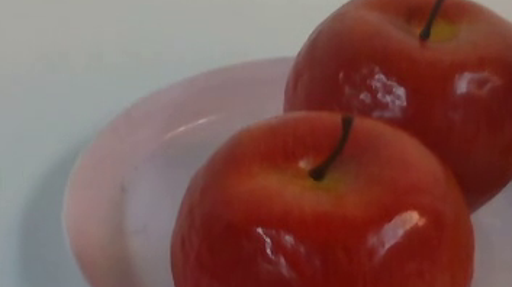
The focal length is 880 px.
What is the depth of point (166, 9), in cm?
45.1
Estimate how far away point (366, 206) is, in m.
0.217
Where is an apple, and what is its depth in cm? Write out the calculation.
Location: (324, 232)
Opposite edges: (172, 232), (470, 280)
Size in pixels = √((470 − 172)² + (280 − 232)²) = 302 px
Real size ≈ 8.0 cm
Distance = focal length × real size ÷ size in pixels = 880 × 8.0 ÷ 302 = 23.3 cm
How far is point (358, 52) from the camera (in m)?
0.266
